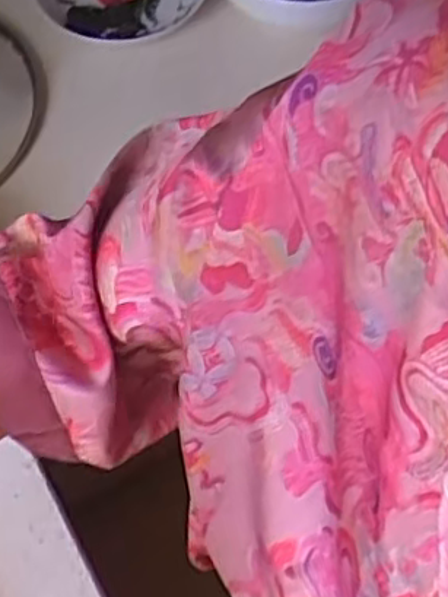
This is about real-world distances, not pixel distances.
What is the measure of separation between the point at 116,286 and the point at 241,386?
0.070 meters

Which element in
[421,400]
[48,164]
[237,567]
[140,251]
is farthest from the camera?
[48,164]

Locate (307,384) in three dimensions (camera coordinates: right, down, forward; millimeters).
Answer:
(34, 36, 363)

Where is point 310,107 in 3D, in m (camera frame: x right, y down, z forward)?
(0.031, -0.069, 0.311)

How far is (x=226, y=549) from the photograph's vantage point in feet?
1.412

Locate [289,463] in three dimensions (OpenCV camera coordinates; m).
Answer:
(0.028, 0.071, 0.379)

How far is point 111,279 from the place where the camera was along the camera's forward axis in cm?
37.2

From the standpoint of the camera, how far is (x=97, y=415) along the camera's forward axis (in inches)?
15.79

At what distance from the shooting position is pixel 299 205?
32.3 cm

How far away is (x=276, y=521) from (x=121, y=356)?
10.4cm

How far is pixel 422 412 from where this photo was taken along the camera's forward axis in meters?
0.286

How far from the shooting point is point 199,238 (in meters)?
0.351

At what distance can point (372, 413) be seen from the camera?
0.321m

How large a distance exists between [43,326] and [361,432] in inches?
5.97

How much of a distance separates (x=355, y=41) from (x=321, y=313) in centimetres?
10.5

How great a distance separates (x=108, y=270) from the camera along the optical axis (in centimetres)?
37.3

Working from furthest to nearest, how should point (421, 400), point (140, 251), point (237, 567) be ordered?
point (237, 567)
point (140, 251)
point (421, 400)

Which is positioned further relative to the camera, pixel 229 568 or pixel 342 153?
pixel 229 568

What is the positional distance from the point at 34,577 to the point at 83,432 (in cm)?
25.7

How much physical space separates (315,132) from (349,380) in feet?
0.305

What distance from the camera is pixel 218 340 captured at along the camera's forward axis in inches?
14.42

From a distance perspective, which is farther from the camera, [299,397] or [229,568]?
[229,568]
